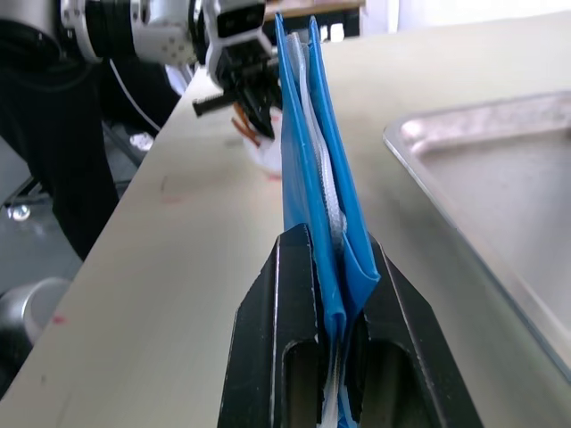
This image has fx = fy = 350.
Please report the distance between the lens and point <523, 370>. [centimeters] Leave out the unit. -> 13.4
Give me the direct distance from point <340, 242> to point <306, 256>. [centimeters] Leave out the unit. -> 0.8
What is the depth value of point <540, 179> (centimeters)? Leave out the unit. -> 24.4
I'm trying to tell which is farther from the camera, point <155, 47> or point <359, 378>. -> point <155, 47>
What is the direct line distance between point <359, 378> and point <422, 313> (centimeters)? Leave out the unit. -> 1.6
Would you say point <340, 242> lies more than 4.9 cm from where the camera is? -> yes
